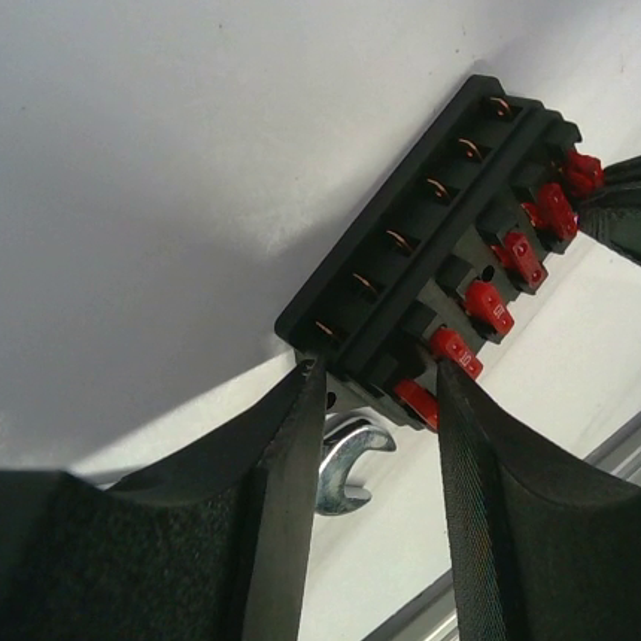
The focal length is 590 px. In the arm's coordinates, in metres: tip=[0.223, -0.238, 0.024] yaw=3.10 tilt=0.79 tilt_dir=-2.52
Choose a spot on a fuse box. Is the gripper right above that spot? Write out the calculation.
Fuse box: at (424, 257)
Spot straight below the gripper: (356, 365)
Error right in the image ≈ 0.017 m
Error up in the image ≈ 0.027 m
Image right, in the arm's axes = (cos(yaw), sin(yaw)) = (cos(3.10), sin(3.10)) = (-0.999, 0.042)
Image up, in the arm's axes = (-sin(yaw), cos(yaw)) = (-0.042, -0.999)
Move = error right · image right + error up · image up = 0.017 · (-0.999, 0.042) + 0.027 · (-0.042, -0.999) = (-0.018, -0.026) m
Goal = tip + move = (0.223, -0.238) + (-0.018, -0.026) = (0.205, -0.264) m
Distance to move = √((-0.018)² + (-0.026)²) = 0.032 m
Lined up (within 0.02 m)? 0.032 ≥ 0.02, so no
